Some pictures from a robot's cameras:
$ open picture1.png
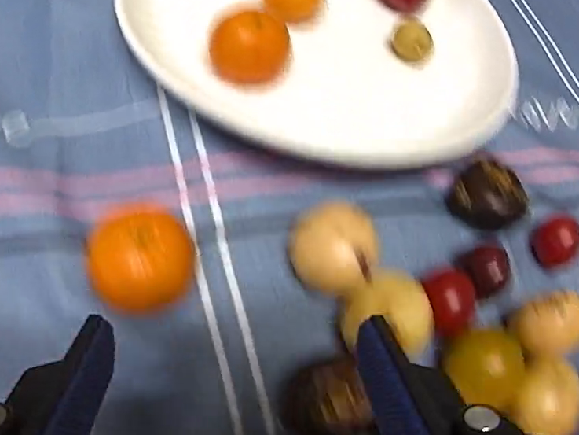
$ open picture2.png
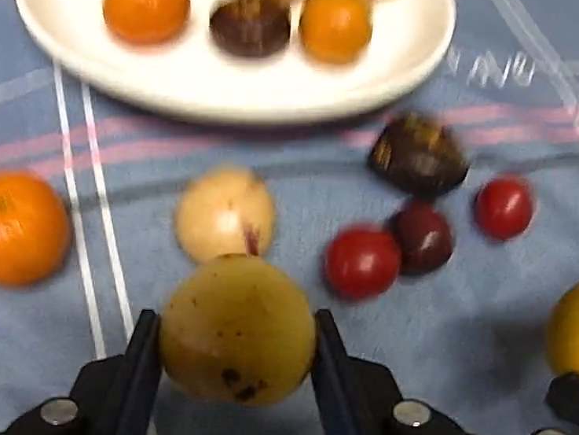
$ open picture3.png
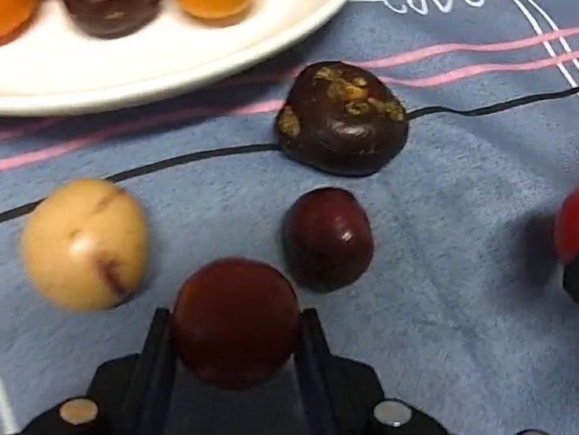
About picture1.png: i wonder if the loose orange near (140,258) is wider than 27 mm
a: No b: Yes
b
